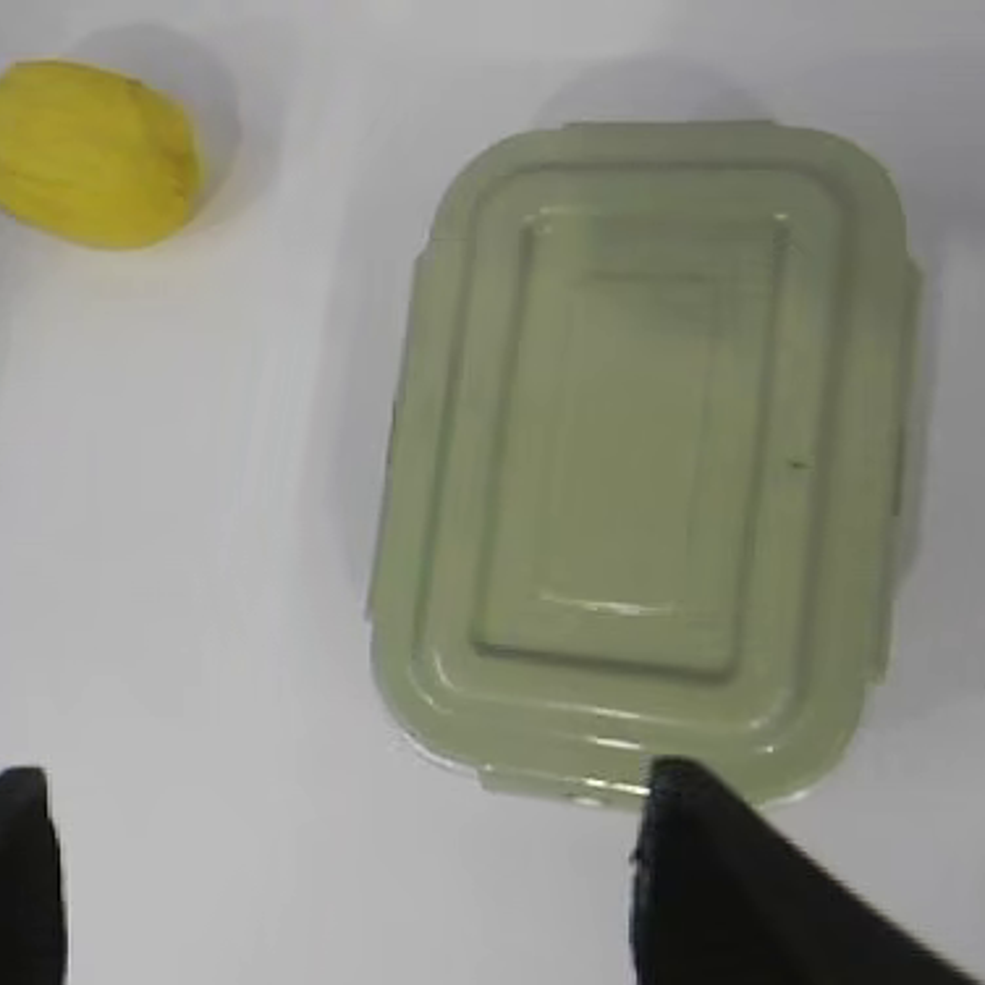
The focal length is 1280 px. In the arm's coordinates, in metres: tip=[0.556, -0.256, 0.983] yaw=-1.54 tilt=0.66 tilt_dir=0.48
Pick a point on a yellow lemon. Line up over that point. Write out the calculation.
Yellow lemon: pixel (79, 150)
Going straight down, the gripper lands at: (592, 807)
Error right in the picture ≈ -0.129 m
Error up in the picture ≈ 0.177 m
Picture right, in the arm's axes = (cos(yaw), sin(yaw)) = (cos(-1.54), sin(-1.54)) = (0.031, -1.000)
Picture up, in the arm's axes = (-sin(yaw), cos(yaw)) = (1.000, 0.031)
Move = error right * picture right + error up * picture up = -0.129 * (0.031, -1.000) + 0.177 * (1.000, 0.031) = (0.173, 0.134) m
Target = tip + move = (0.556, -0.256) + (0.173, 0.134) = (0.729, -0.122) m
Distance to move = sqrt(0.173^2 + 0.134^2) = 0.219 m
Lined up before the move (within 0.02 m)? 0.219 >= 0.02, so no
